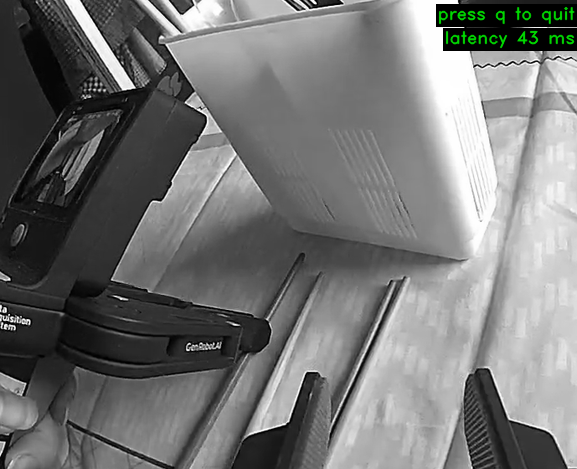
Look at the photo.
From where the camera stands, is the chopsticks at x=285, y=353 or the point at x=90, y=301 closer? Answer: The point at x=90, y=301.
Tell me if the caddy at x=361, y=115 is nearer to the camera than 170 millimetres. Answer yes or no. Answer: No.
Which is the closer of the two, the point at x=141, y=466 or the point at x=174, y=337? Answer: The point at x=174, y=337.
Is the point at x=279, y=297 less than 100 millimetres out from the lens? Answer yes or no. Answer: No.
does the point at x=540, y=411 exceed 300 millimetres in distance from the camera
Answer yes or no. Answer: No.
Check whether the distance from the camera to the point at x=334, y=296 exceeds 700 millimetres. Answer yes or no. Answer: No.
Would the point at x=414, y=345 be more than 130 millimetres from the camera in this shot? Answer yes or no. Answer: Yes.
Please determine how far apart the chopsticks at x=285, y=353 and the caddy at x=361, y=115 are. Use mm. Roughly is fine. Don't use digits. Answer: One hundred thirty-six millimetres.
